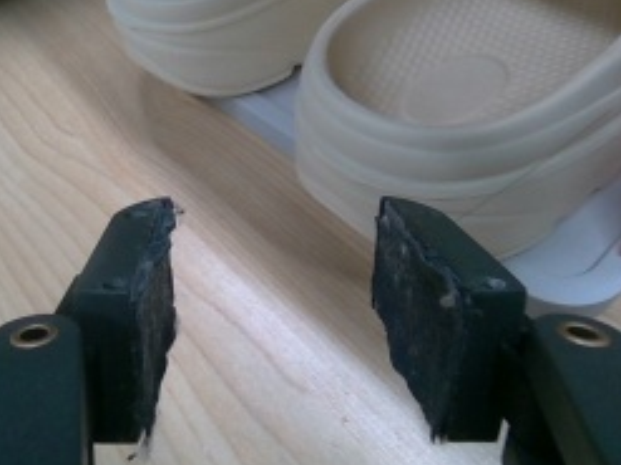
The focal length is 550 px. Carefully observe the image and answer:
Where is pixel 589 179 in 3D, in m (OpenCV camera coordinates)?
(0.076, -0.015, 0.163)

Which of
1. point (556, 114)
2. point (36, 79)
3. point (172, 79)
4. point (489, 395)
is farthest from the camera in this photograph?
point (36, 79)

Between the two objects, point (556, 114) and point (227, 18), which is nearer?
point (556, 114)

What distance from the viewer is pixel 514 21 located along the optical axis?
191mm

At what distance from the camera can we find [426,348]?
0.287 feet

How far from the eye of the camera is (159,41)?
201mm

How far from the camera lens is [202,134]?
23.2cm

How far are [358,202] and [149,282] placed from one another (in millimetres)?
89

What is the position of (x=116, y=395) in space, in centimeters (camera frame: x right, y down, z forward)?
(-2.7, 2.3, 7.4)

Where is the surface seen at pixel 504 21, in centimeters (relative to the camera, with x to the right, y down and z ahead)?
(6.4, -7.1, 19.1)

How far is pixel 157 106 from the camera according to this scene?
244 millimetres

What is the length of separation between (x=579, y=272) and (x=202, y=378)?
0.390ft

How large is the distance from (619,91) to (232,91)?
0.432ft

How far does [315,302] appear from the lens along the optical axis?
0.19 metres

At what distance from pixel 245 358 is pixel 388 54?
109mm

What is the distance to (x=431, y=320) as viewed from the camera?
8.5 cm

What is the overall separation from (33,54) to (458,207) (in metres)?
0.24

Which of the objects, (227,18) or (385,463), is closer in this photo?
(385,463)

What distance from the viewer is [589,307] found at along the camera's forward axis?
171mm

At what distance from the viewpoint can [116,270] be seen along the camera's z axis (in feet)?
0.25

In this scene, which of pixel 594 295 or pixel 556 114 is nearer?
pixel 556 114

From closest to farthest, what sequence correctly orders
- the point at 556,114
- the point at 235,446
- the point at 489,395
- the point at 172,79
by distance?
the point at 489,395 → the point at 556,114 → the point at 235,446 → the point at 172,79
